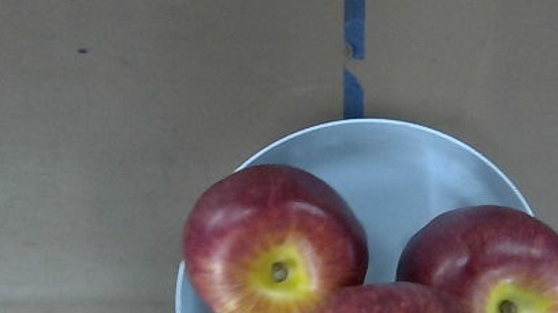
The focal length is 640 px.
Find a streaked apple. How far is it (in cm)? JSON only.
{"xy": [274, 238], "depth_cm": 24.6}
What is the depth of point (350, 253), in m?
0.253
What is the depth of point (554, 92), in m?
0.312
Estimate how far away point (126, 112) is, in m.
0.302
